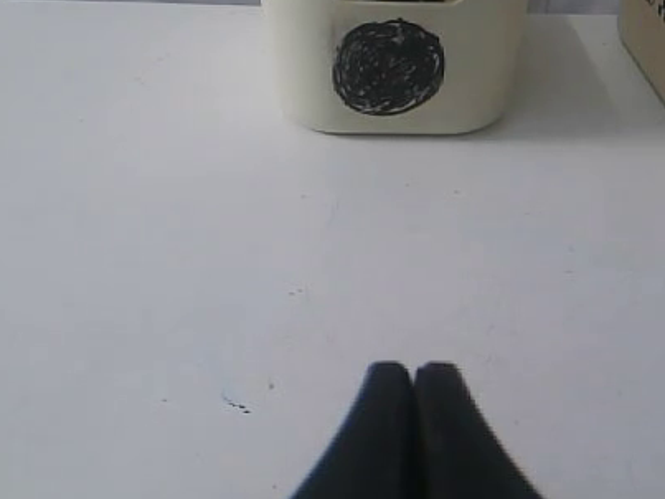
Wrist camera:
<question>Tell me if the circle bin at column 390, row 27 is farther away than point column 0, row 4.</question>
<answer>no</answer>
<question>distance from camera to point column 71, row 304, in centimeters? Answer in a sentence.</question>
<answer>The z-distance from the camera to point column 71, row 304 is 39.1 cm.</answer>
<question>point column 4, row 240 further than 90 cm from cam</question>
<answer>no</answer>
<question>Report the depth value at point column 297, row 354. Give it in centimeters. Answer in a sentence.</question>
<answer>From where the picture was taken, point column 297, row 354 is about 36.1 cm away.</answer>
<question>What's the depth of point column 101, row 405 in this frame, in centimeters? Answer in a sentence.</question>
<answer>Point column 101, row 405 has a depth from the camera of 34.1 cm.</answer>
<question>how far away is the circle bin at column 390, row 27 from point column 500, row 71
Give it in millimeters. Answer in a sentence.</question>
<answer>The distance separating point column 500, row 71 and the circle bin at column 390, row 27 is roughly 79 mm.</answer>
